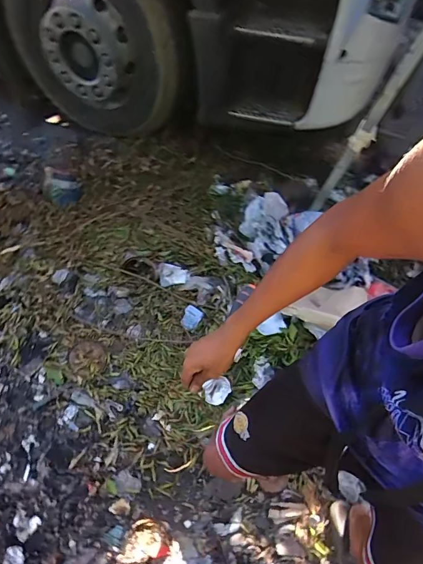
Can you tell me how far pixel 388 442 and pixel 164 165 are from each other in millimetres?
1861

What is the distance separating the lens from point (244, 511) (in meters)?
1.15

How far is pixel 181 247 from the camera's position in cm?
170.4

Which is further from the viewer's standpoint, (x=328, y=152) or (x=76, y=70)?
(x=328, y=152)

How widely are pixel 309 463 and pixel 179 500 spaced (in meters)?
0.69

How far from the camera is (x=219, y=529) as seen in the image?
1107mm

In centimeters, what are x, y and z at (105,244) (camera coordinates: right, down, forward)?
(-49.6, -16.8, 169.4)

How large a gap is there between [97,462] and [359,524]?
2.745 feet

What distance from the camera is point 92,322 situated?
4.839ft

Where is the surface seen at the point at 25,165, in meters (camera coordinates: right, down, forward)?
(-1.047, -0.644, 2.053)

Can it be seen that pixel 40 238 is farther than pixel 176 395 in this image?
Yes

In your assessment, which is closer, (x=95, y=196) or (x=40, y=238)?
(x=40, y=238)

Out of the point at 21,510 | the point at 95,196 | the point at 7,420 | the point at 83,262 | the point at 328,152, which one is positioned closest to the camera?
the point at 21,510

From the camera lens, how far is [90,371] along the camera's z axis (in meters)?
1.36

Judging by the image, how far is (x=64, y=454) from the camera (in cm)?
118.5

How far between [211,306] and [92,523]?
35.10 inches

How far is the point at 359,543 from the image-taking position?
97.9 cm

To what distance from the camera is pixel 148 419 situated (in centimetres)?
128.9

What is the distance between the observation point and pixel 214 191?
204.3cm

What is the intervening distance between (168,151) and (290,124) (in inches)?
26.38

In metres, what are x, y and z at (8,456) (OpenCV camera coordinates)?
(-0.714, 0.613, 1.184)

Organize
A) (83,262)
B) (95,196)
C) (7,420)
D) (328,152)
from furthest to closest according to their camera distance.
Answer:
(328,152), (95,196), (83,262), (7,420)

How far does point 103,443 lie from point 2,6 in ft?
6.64
